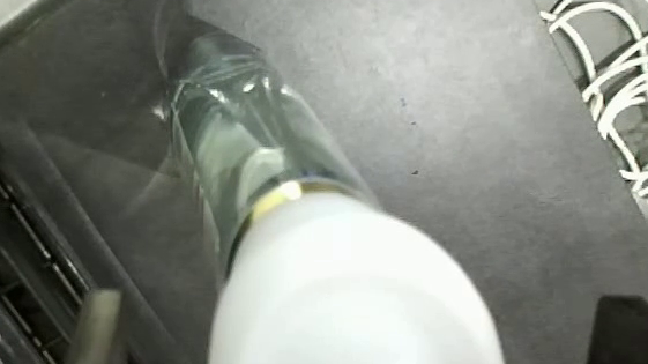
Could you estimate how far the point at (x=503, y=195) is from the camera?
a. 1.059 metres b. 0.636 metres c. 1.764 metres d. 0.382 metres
d. 0.382 metres
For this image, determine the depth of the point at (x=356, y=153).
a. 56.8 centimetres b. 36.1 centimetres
b. 36.1 centimetres
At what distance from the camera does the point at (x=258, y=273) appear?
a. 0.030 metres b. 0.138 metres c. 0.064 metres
b. 0.138 metres
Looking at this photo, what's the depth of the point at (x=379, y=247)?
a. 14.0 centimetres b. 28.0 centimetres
a. 14.0 centimetres
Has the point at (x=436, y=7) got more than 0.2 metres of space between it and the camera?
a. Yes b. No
a. Yes
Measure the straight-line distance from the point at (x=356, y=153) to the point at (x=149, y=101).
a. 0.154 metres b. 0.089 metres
b. 0.089 metres
